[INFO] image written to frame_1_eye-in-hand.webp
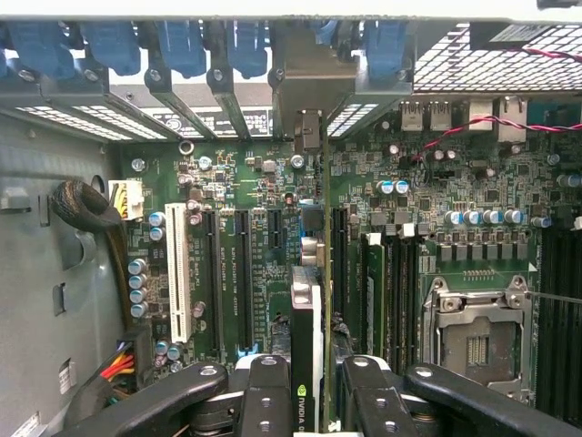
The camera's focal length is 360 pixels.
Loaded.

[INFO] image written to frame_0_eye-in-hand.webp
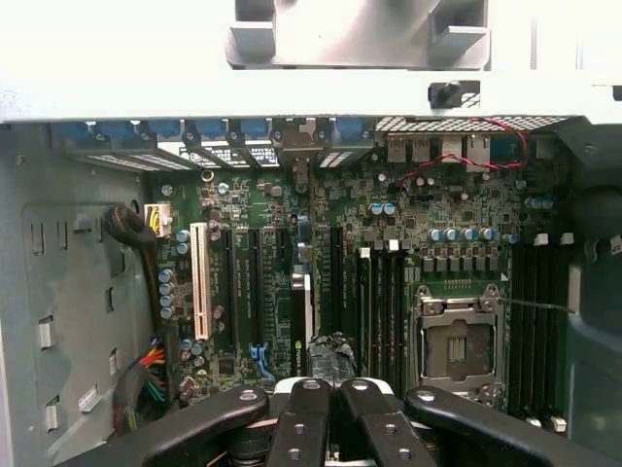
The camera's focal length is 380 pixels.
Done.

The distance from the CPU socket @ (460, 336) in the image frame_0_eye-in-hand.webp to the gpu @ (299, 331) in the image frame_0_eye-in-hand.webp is 0.149 meters.
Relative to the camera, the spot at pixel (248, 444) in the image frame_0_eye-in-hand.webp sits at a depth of 0.093 meters.
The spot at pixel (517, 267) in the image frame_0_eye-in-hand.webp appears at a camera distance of 0.299 meters.
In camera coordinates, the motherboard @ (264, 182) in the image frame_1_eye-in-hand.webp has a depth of 0.229 meters.
